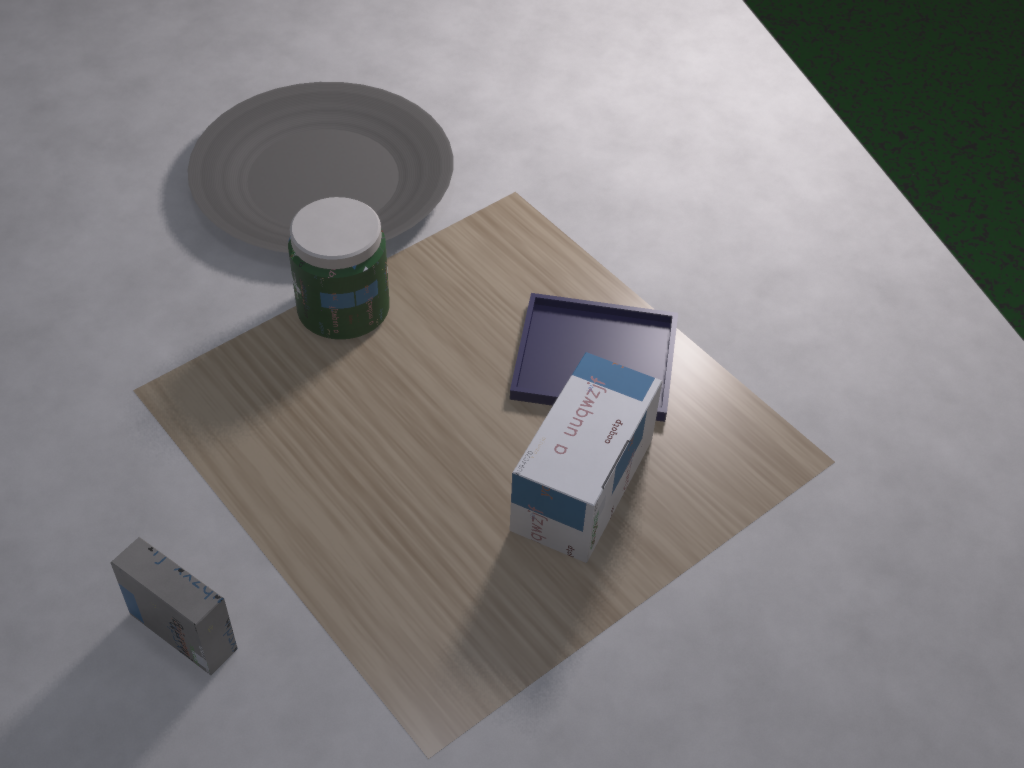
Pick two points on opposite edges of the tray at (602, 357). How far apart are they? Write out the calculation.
Physical span ≈ 13.2 cm
Edge pixels: (520, 345), (671, 367)
Span in pixels = √((671 - 520)² + (367 - 345)²) = 153 px
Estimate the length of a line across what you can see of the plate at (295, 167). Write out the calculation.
Physical span ≈ 25.4 cm
Edge pixels: (188, 181), (450, 147)
Span in pixels = √((450 - 188)² + (181 - 147)²) = 264 px
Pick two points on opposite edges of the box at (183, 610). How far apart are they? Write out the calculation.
Physical span ≈ 10.7 cm
Edge pixels: (115, 559), (235, 650)
Span in pixels = √((235 - 115)² + (650 - 559)²) = 151 px
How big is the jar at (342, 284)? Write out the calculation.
Physical span ≈ 12.0 cm
Edge pixels: (330, 198), (350, 338)
Span in pixels = √((350 - 330)² + (338 - 198)²) = 141 px
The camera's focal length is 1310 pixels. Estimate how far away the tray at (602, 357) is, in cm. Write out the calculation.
Depth = focal length × physical span / span in pixels = 1310 × 13.2 / 153 = 113.0 cm
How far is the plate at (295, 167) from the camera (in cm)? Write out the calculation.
Depth = focal length × physical span / span in pixels = 1310 × 25.4 / 264 = 126.0 cm
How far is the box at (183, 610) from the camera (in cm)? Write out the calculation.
Depth = focal length × physical span / span in pixels = 1310 × 10.7 / 151 = 92.8 cm
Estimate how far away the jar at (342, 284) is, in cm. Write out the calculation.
Depth = focal length × physical span / span in pixels = 1310 × 12.0 / 141 = 111.5 cm
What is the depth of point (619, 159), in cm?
130.9
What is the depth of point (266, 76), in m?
1.380
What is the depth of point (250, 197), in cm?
125.1
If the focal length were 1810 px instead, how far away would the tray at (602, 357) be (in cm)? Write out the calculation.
Depth = focal length × physical span / span in pixels = 1810 × 13.2 / 153 = 156.2 cm
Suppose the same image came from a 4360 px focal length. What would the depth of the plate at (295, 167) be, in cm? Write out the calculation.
Depth = focal length × physical span / span in pixels = 4360 × 25.4 / 264 = 419.5 cm
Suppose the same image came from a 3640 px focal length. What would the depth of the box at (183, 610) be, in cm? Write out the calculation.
Depth = focal length × physical span / span in pixels = 3640 × 10.7 / 151 = 257.9 cm
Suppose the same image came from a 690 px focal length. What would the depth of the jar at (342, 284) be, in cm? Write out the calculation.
Depth = focal length × physical span / span in pixels = 690 × 12.0 / 141 = 58.7 cm
